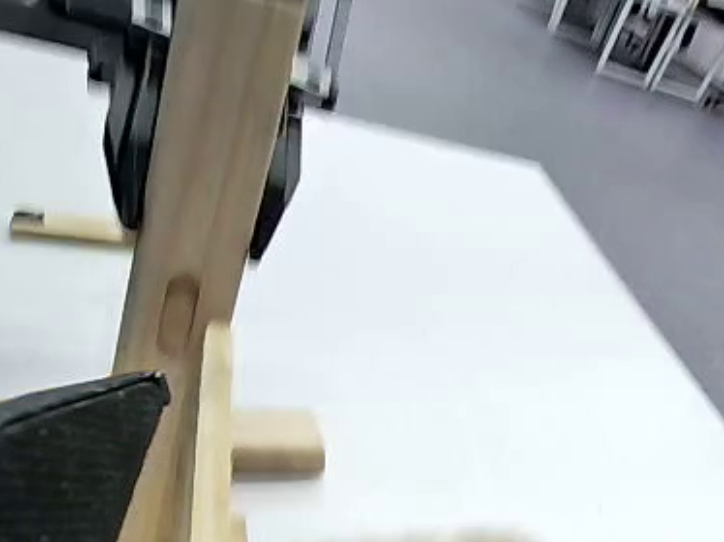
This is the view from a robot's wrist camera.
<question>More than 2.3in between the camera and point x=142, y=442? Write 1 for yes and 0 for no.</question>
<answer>1</answer>
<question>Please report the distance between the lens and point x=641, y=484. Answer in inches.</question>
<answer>About 15.7in</answer>
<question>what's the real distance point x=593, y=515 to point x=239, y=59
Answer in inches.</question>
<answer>About 13.5in</answer>
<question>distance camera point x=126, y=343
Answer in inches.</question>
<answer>About 9.1in</answer>
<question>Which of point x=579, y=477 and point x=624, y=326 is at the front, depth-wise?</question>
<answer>Point x=579, y=477</answer>
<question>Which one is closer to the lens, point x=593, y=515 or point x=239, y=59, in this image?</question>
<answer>Point x=239, y=59</answer>
